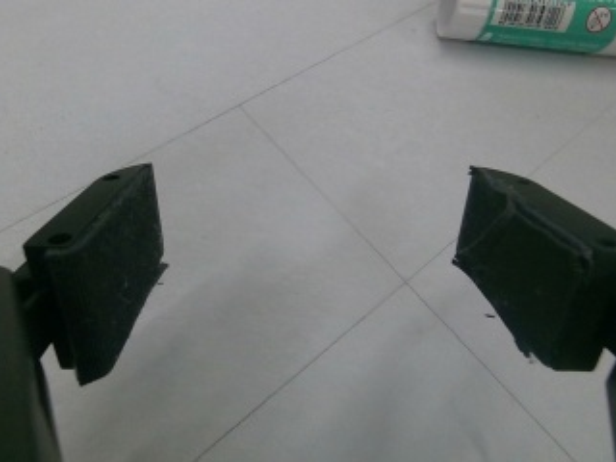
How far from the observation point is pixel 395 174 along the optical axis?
158 millimetres

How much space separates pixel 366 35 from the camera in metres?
0.19

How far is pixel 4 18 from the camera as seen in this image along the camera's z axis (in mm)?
170

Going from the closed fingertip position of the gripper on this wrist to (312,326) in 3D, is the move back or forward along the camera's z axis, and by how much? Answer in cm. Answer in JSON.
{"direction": "forward", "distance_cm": 2.0}

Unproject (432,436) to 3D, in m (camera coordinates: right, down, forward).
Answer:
(0.034, 0.057, 0.117)

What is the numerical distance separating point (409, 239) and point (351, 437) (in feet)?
0.22

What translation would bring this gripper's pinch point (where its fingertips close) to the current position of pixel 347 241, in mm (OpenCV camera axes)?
(15, 8, 35)

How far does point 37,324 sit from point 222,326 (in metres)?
0.06

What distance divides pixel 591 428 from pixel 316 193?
108mm

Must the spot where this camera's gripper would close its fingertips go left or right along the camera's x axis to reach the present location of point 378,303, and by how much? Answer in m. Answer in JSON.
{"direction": "right", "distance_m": 0.024}

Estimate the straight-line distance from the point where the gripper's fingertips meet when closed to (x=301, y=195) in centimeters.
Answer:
4.2

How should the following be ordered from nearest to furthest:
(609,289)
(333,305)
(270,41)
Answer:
1. (609,289)
2. (333,305)
3. (270,41)

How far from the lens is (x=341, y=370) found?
122 mm

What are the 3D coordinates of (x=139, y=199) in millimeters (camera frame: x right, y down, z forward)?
(-38, -7, 93)

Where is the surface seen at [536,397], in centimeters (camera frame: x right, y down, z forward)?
(6.7, 4.9, 12.6)

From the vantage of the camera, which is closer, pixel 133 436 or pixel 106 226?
pixel 106 226

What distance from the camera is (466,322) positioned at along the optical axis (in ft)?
0.44

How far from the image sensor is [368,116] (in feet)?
0.56

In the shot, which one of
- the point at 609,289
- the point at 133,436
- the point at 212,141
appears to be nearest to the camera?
the point at 609,289

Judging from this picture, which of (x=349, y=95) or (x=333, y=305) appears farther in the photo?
(x=349, y=95)

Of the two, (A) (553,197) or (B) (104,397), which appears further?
(B) (104,397)

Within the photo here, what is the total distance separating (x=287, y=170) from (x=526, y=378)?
101mm

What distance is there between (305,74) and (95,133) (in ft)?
0.29

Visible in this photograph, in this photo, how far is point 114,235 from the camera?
0.08 meters

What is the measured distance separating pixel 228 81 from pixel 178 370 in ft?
0.37

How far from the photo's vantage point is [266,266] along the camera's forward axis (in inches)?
5.30

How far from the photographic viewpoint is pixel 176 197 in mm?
142
